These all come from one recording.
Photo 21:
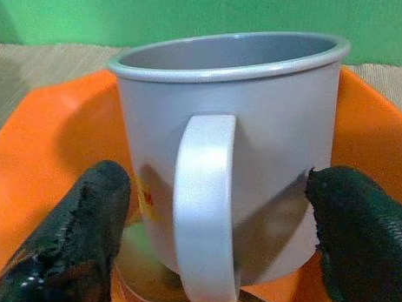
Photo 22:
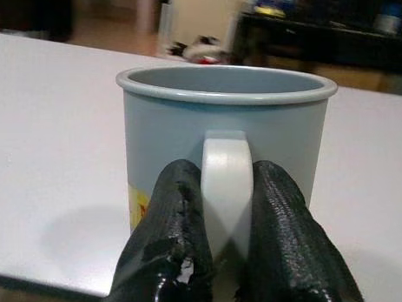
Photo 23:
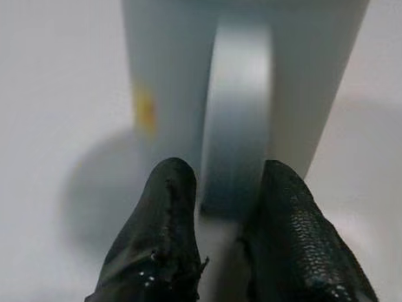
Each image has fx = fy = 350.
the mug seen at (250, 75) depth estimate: 7.0 cm
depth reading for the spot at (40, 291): 11.5 cm
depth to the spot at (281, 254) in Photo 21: 11.9 cm
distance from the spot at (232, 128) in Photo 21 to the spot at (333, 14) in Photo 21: 18.1 cm
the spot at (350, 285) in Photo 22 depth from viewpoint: 6.0 cm
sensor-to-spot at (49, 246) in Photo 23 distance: 12.9 cm
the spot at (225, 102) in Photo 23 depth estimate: 6.9 cm
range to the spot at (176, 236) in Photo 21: 7.5 cm
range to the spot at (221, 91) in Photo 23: 6.9 cm
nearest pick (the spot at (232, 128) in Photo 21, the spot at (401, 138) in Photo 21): The spot at (232, 128) in Photo 21
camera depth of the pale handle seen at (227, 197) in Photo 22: 7.8 cm
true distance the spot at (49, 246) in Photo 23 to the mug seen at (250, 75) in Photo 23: 10.2 cm
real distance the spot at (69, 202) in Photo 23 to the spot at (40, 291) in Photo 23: 3.9 cm
